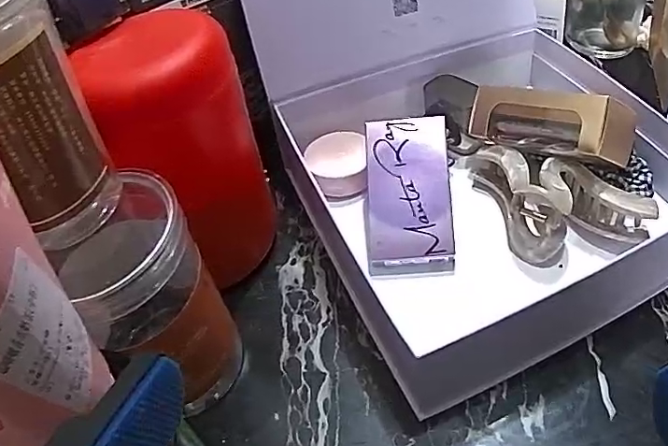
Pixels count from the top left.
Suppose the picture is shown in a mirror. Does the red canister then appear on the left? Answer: No
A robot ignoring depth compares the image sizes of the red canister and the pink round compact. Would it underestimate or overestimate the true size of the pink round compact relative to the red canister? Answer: Underestimate
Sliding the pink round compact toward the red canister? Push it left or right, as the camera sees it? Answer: Left
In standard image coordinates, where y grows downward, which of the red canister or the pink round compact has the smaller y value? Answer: The red canister
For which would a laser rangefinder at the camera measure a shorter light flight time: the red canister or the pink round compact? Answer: The red canister
